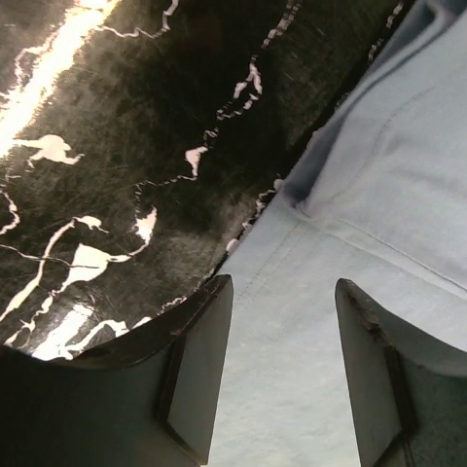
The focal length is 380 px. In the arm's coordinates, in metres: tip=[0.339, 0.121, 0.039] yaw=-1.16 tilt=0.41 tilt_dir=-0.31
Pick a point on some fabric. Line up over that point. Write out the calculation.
Fabric: at (444, 194)
Going straight down, the gripper lands at: (268, 250)
Offset right in the picture ≈ 0.085 m
Offset up in the picture ≈ 0.019 m
Picture right, in the arm's axes = (cos(yaw), sin(yaw)) = (cos(-1.16), sin(-1.16)) = (0.399, -0.917)
Picture up, in the arm's axes = (-sin(yaw), cos(yaw)) = (0.917, 0.399)
Move = offset right × picture right + offset up × picture up = 0.085 × (0.399, -0.917) + 0.019 × (0.917, 0.399) = (0.051, -0.070) m
Goal = tip + move = (0.339, 0.121) + (0.051, -0.070) = (0.390, 0.051) m
Distance to move = √(0.051² + (-0.070)²) = 0.087 m
Lined up already (within 0.02 m)? 0.087 ≥ 0.02, so no
